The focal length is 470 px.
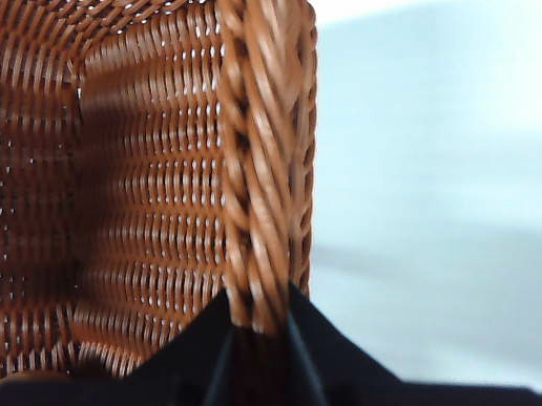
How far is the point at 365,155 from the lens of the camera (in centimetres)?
29.8

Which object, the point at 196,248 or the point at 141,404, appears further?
the point at 196,248

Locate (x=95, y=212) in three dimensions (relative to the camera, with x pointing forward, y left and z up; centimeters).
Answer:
(24.3, 9.1, -0.5)

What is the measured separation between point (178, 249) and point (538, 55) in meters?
0.22

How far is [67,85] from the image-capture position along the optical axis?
9.84 inches

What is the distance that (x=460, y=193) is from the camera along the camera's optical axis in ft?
0.87

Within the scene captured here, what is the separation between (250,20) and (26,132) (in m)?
0.18

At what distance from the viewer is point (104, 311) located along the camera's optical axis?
236 mm

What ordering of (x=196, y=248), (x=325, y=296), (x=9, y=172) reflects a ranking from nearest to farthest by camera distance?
(x=196, y=248), (x=9, y=172), (x=325, y=296)

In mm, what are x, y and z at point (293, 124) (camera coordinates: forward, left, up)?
(112, -5, 19)

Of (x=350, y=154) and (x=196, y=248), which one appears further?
(x=350, y=154)

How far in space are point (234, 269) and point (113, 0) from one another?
0.17 meters

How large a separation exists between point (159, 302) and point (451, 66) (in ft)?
0.71

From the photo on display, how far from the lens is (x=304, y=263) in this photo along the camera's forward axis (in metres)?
0.14

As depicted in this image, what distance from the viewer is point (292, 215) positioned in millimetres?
118

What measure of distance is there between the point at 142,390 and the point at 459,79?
0.28 meters

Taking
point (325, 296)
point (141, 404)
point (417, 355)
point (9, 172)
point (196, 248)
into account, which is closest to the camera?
point (141, 404)

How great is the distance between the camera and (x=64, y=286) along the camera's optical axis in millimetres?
248

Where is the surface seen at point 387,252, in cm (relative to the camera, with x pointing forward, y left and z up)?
(27.5, -6.7, -2.9)

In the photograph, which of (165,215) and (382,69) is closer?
(165,215)

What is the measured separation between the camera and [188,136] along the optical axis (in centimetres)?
20.5

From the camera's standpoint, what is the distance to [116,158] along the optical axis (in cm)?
23.3

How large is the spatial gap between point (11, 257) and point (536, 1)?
31.5 cm
